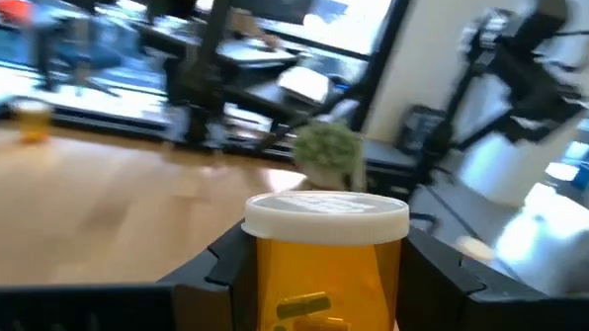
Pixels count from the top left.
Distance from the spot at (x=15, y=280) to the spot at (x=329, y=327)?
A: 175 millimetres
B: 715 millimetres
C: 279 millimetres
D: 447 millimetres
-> D: 447 millimetres
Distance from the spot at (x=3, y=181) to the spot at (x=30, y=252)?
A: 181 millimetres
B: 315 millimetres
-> A: 181 millimetres
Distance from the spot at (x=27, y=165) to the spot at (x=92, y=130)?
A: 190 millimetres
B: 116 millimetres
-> A: 190 millimetres
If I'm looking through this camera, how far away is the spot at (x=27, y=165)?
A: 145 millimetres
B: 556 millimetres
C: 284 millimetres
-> B: 556 millimetres
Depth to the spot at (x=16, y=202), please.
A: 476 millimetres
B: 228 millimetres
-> A: 476 millimetres
